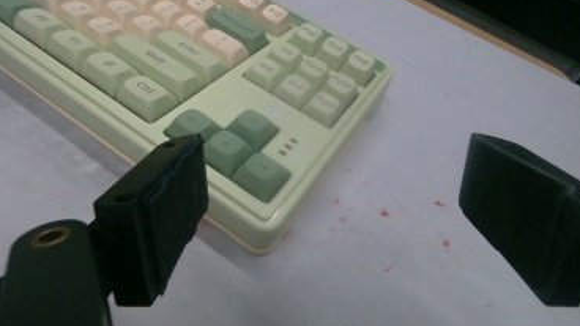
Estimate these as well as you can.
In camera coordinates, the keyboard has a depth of 17.7 cm.
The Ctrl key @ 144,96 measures 2.2 cm across.
